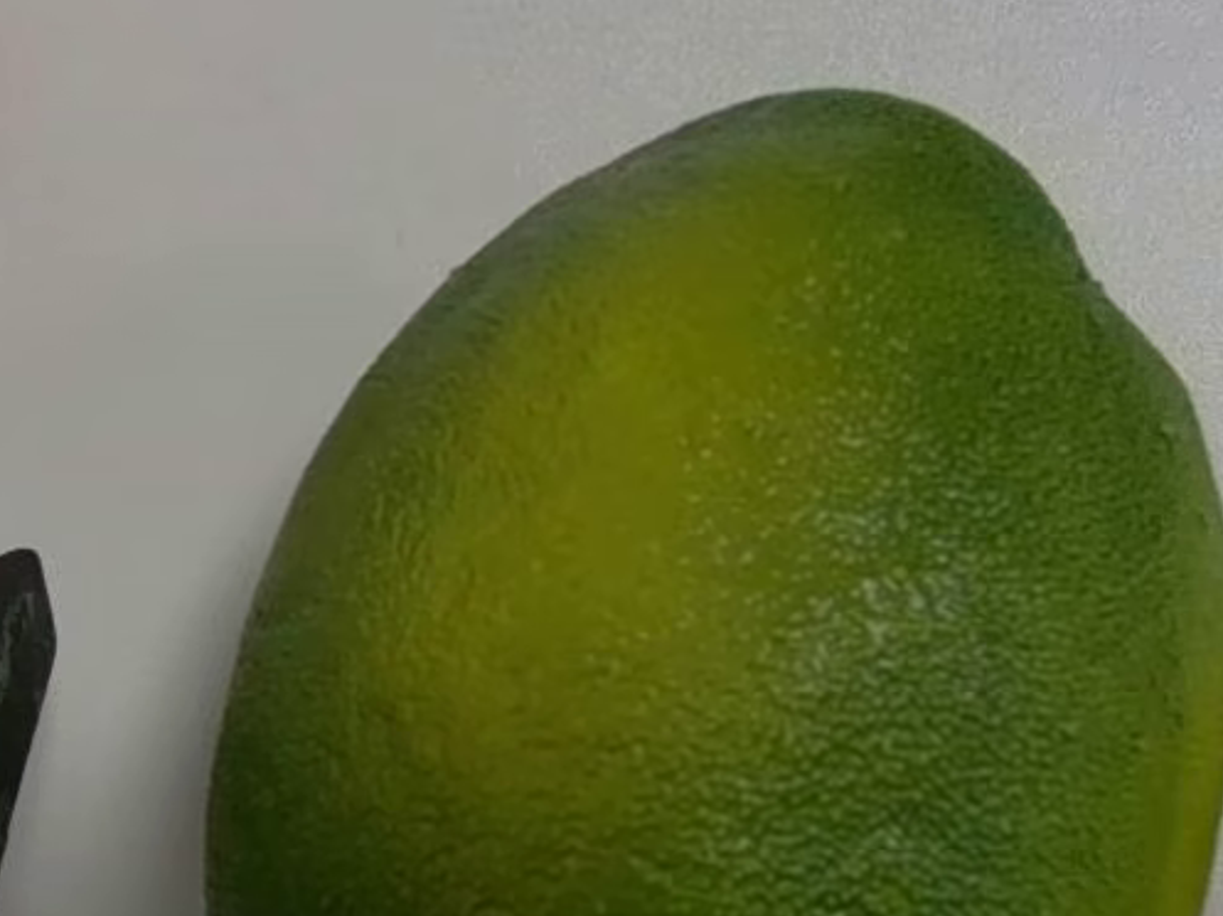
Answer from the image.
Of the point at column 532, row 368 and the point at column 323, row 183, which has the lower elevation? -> the point at column 323, row 183
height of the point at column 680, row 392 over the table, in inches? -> 2.4 in
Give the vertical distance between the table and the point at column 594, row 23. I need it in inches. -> 0.0 in
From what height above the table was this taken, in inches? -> 5.7 in
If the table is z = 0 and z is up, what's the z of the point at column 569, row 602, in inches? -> 2.5 in
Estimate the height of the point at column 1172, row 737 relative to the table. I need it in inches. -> 2.2 in
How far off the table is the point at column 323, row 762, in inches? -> 2.3 in
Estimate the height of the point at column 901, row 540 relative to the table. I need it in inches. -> 2.5 in
